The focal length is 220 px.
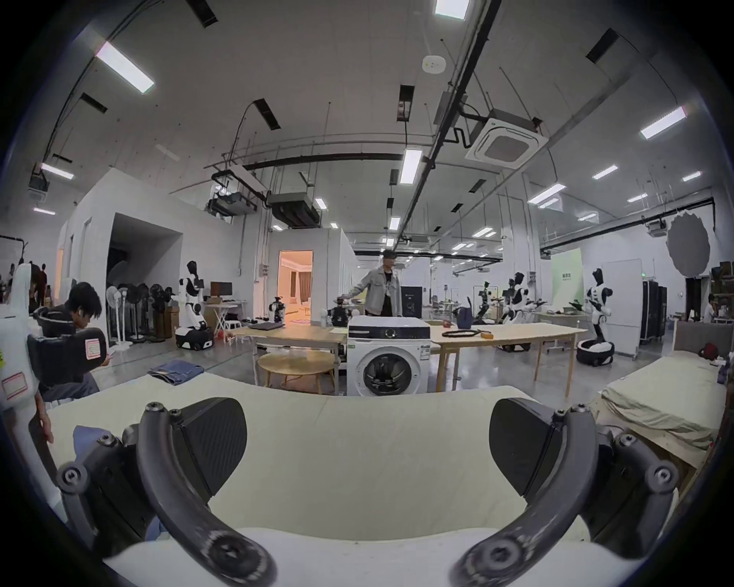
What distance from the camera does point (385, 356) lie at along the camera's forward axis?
1511mm

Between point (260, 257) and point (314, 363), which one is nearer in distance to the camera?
point (314, 363)

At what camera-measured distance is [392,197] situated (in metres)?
8.30

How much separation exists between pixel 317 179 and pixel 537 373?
26.848 feet

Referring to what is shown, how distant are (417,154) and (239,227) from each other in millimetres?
5321

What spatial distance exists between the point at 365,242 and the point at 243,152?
591.3cm

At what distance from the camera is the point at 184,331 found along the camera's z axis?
2.85 metres

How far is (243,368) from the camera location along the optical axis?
8.402 ft

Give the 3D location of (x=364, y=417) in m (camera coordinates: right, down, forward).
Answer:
(-0.012, 0.492, 0.776)

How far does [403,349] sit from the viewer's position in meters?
1.46

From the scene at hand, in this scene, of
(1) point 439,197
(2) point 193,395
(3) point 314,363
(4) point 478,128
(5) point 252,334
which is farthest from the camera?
(1) point 439,197

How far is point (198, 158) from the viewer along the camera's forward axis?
15.113 feet

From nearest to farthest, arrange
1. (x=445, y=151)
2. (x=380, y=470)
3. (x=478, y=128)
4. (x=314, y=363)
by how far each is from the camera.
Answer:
(x=380, y=470) → (x=314, y=363) → (x=478, y=128) → (x=445, y=151)

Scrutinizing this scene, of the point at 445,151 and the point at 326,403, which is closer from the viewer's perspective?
the point at 326,403

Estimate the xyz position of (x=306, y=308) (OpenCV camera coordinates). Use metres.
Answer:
(-1.906, 0.448, 6.612)

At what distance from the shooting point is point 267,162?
355.7 cm

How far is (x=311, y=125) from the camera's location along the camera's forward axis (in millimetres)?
4325

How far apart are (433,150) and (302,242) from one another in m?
4.63

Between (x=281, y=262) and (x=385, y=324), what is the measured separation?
5947mm

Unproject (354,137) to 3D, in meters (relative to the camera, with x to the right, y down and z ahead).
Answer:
(-0.332, -4.180, 4.819)

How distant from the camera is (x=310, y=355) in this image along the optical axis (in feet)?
6.79

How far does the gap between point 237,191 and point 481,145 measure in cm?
583.1

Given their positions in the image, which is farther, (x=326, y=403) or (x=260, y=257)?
(x=260, y=257)
